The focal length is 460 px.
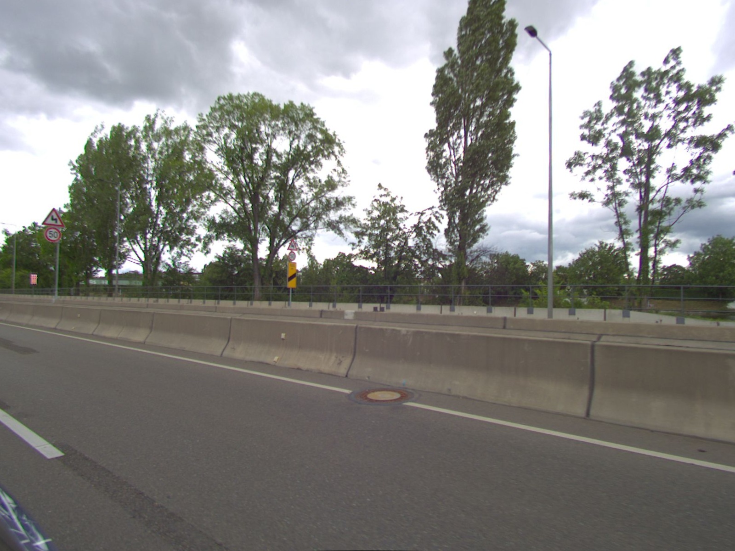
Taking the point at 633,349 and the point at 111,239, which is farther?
the point at 111,239

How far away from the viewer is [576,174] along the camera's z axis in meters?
25.1

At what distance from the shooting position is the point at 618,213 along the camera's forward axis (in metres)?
23.7

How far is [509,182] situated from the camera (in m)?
26.6

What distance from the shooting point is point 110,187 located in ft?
152

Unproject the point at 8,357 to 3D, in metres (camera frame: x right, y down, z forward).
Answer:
(-7.58, 1.67, 9.69)

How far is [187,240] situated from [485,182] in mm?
37292

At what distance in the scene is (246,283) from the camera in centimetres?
4564

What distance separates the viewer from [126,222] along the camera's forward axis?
47504mm

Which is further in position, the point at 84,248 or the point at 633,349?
the point at 84,248

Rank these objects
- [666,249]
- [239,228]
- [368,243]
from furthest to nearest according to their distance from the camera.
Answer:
[239,228] → [368,243] → [666,249]

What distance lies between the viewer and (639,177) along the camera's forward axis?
23.0 meters

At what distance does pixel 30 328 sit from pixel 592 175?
86.2 feet

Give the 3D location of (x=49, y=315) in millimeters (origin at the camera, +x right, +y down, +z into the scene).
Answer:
(-11881, 1453, 17192)

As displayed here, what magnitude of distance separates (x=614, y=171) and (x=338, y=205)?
62.2 ft

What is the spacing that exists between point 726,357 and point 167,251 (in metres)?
50.3

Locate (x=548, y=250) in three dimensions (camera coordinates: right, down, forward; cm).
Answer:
(731, -99, 1852)

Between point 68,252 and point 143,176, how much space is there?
2654 cm

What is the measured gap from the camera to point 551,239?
18.5 meters

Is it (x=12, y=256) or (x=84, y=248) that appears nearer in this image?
(x=84, y=248)

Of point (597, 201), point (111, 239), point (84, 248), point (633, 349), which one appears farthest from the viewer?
point (84, 248)

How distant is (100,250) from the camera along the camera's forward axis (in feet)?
175

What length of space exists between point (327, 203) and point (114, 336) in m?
29.0
